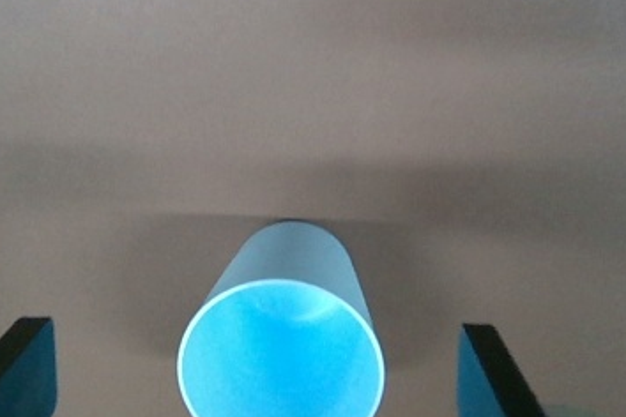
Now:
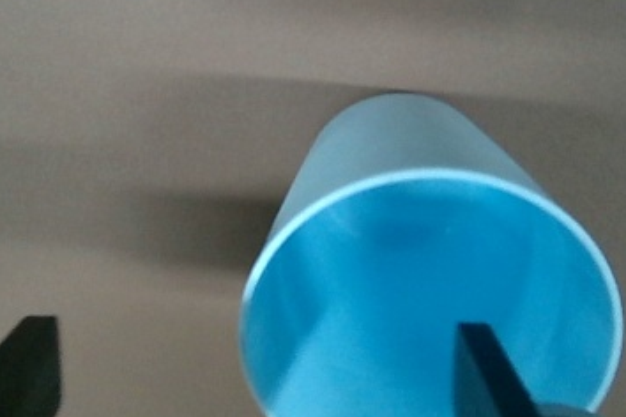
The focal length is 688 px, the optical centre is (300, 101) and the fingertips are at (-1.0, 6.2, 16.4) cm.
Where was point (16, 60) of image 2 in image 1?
[44, 206]
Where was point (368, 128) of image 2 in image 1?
[270, 243]
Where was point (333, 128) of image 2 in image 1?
[246, 246]
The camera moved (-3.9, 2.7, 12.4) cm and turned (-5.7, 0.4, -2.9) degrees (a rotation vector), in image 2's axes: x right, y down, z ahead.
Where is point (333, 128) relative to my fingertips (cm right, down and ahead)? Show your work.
Same point in image 1: (246, 246)
Lens distortion: small
With the camera's turn undone = (246, 246) rotated by (5.7, -0.4, 2.9) degrees = (237, 173)
Shift in x = 237 - 333 = -96 px
Pixels from centre = 237 - 300 = -63 px
Depth = (focal length · move right - pixels from centre · move ahead) / shift = (688 · (-3.9) - (-63) · 12.4) / (-96) = (-2683.2 - (-781.2)) / (-96) = -1902 / (-96) = 19.8 cm
Right of the camera = (x - centre x) · depth / focal length = (333 - 300) · 19.8 / 688 = 0.9 cm
Down from the camera = (y - centre y) · depth / focal length = (128 - 101) · 19.8 / 688 = 0.8 cm
From the fingertips = (right, down, depth) - fingertips = (0.9, 0.8, 19.8) - (-1.0, 6.2, 16.4) = (1.9, -5.4, 3.4) cm
Between the fingers? no
